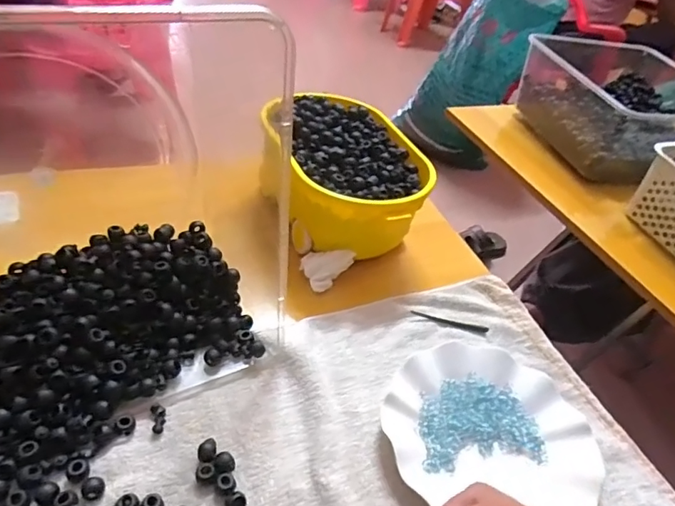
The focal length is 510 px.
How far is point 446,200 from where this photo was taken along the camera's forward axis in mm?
1774

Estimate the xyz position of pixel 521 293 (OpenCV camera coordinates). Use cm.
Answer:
(39.7, 8.7, 110.1)

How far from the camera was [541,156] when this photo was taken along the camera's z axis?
92.0cm

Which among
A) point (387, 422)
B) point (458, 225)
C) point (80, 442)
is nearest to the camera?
point (80, 442)

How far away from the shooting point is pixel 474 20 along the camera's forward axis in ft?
4.977

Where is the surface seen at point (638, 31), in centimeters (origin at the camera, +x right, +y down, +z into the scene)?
(122.4, -90.4, 208.2)

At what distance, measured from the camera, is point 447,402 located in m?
0.466

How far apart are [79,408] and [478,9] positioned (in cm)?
151.8

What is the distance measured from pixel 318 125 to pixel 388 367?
30.7cm

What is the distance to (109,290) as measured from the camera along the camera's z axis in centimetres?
43.2

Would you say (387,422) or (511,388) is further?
(511,388)

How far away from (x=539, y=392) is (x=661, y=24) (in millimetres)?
2081

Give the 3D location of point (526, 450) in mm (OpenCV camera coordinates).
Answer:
(167, 174, 450)

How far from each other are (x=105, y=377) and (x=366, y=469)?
221 mm

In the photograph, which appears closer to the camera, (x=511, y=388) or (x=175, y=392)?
(x=175, y=392)

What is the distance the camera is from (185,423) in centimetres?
41.6

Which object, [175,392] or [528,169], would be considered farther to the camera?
[528,169]

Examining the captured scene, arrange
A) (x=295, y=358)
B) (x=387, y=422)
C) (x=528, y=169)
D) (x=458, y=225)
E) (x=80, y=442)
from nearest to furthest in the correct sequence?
(x=80, y=442), (x=387, y=422), (x=295, y=358), (x=528, y=169), (x=458, y=225)

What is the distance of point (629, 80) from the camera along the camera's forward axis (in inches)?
39.65

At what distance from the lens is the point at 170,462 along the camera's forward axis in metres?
0.391

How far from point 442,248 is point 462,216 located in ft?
3.772

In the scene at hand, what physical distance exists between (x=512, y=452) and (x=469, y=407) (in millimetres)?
51

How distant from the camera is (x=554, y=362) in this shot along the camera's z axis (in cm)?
54.2
